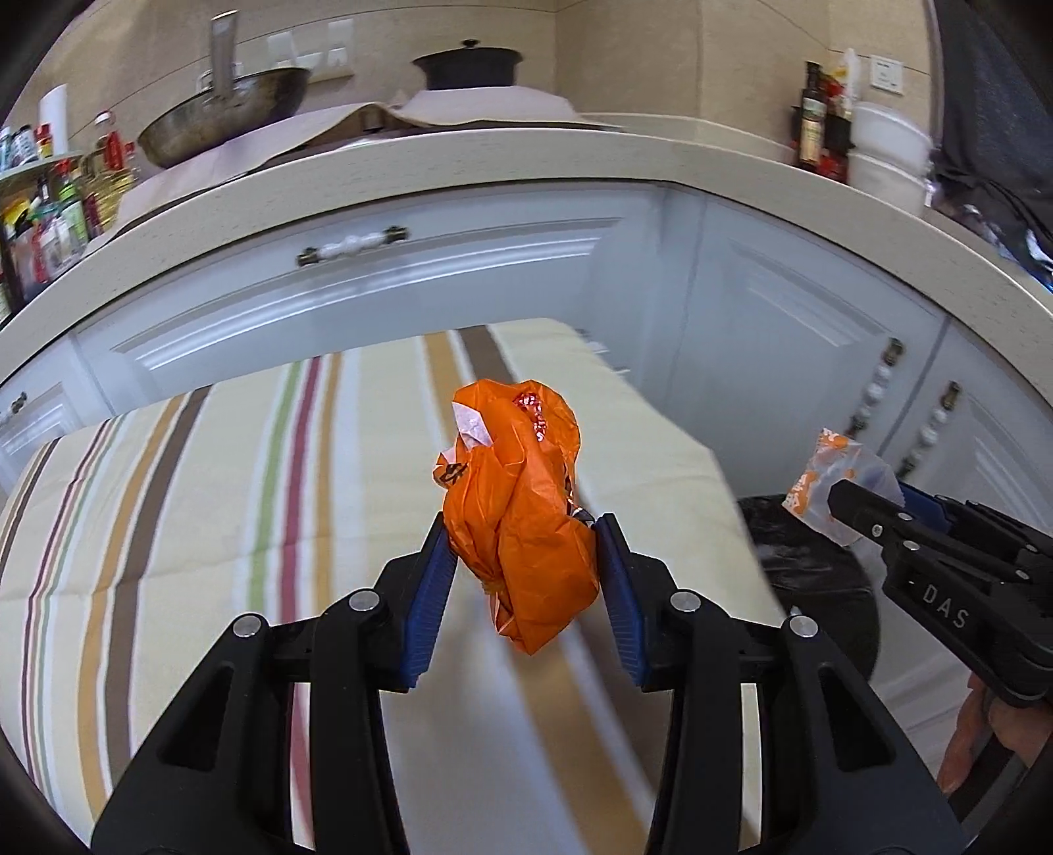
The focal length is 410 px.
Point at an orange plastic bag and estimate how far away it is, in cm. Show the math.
Position in the image: (506, 473)
Opposite edges: (445, 525), (575, 507)
Apparent size = sqrt((575 - 445)^2 + (525 - 507)^2) = 131 px
Physical size ≈ 3.5 cm
Distance = focal length * physical size / apparent size = 410 * 3.5 / 131 = 11.0 cm
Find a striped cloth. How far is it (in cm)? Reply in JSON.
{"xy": [268, 494], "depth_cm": 21.6}
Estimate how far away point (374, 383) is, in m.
0.30
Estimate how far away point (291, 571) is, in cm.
17.6
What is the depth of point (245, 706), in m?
0.04
